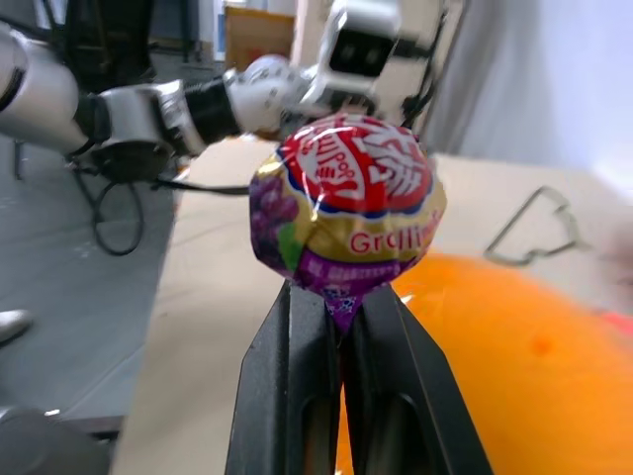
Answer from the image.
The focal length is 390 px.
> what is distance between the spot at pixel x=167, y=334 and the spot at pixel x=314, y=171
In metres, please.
Around 0.329m
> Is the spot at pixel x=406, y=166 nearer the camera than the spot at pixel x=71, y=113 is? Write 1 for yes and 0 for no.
1
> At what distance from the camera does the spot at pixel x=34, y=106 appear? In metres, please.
Around 0.270m
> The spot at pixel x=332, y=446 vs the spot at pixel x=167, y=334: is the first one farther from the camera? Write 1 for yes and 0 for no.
0
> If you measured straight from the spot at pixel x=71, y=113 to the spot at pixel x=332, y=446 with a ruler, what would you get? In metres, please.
Around 0.322m
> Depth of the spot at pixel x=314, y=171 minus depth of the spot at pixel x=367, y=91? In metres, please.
Around -0.237m
